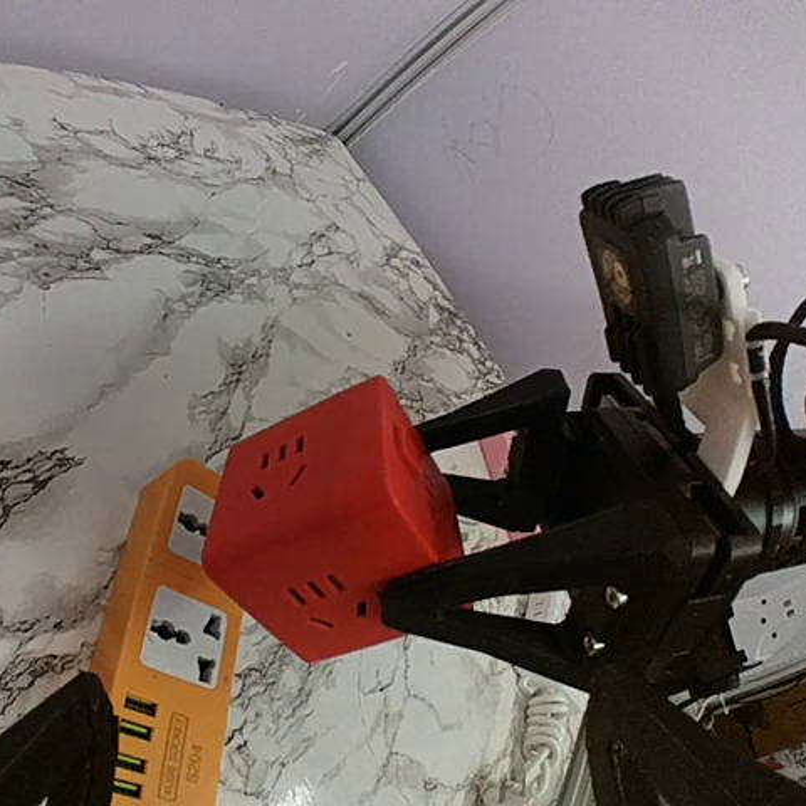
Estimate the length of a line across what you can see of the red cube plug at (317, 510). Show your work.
Actual span: about 7.4 cm
Opposite edges: (275, 425), (382, 640)
Apparent span = sqrt((382 - 275)^2 + (640 - 425)^2) = 240 px
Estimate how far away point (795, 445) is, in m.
0.16
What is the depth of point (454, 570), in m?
0.14
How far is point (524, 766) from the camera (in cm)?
34.7
